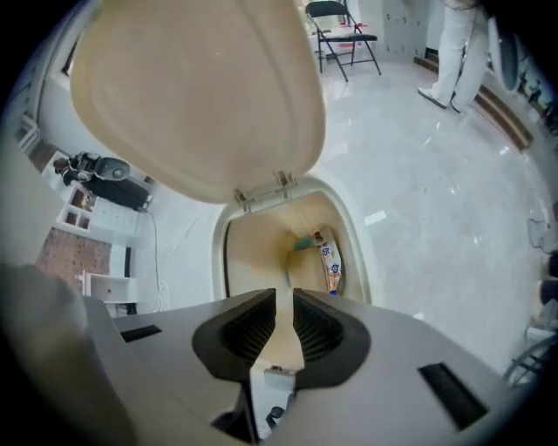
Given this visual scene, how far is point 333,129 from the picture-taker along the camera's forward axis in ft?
2.134

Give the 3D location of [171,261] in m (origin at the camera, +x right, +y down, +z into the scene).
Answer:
(-0.849, 0.305, 0.824)

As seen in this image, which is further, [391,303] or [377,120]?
[377,120]

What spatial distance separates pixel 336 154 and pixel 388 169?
0.884ft

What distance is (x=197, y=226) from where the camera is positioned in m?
0.808

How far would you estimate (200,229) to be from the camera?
0.788 m

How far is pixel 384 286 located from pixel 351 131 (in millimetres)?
799

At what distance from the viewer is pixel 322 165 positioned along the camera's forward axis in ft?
2.027

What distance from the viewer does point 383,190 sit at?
48.9 cm

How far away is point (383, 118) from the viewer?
22.13 inches

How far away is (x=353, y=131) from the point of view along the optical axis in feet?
1.993

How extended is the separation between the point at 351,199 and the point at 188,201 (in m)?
1.129

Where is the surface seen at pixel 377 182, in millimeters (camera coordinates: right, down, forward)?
(435, -181, 507)

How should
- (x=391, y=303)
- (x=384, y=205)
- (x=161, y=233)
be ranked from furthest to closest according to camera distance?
(x=161, y=233) > (x=384, y=205) > (x=391, y=303)

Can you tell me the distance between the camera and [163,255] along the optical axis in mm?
892

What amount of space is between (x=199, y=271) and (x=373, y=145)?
1213 mm

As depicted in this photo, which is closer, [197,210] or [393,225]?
[393,225]

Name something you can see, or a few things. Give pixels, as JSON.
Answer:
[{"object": "container", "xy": [258, 247]}]
